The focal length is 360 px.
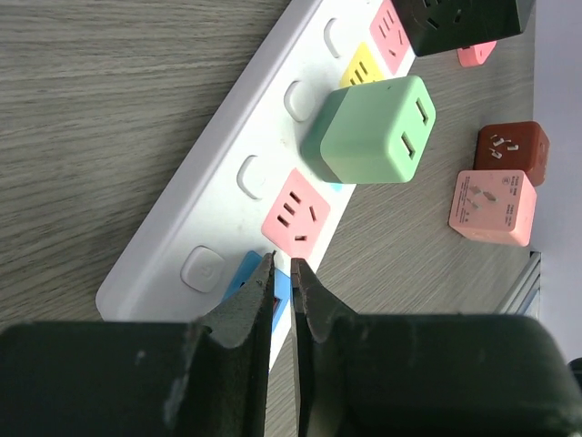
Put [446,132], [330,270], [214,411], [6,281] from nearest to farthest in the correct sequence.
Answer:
[214,411], [6,281], [330,270], [446,132]

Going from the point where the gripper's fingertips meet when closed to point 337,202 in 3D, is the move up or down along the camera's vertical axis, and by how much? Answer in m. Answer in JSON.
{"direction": "up", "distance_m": 0.027}

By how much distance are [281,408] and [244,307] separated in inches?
5.95

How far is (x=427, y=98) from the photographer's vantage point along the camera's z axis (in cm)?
14.6

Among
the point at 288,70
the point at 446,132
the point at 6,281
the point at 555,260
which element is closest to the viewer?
the point at 6,281

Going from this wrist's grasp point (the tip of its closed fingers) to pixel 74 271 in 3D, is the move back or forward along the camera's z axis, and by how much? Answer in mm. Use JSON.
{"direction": "back", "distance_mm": 20}

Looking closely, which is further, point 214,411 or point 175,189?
point 175,189

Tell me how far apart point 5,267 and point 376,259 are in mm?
221

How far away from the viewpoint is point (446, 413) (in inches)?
1.15

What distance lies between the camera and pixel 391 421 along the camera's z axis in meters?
0.029

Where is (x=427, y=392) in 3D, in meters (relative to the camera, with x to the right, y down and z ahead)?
(0.012, 0.015, 0.030)

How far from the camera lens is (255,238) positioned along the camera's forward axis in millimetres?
145

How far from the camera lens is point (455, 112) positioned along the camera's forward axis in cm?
34.4

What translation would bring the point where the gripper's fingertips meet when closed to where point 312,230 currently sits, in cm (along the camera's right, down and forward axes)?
(1.3, -1.3, 1.9)

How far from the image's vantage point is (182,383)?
1.22 inches

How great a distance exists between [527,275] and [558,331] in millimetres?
177

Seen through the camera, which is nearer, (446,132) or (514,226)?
(514,226)

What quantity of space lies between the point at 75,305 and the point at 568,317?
81.7cm

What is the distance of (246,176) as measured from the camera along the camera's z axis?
0.454ft

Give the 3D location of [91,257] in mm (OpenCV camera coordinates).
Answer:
(-75, 14, 133)

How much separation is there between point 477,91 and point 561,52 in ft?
0.907

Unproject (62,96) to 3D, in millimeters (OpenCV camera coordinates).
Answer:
(-79, -42, 122)

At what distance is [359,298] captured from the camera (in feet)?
0.848

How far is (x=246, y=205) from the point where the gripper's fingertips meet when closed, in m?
0.029

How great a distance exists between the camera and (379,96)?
145 millimetres

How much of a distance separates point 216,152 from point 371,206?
0.151 m

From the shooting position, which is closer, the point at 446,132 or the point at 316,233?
the point at 316,233
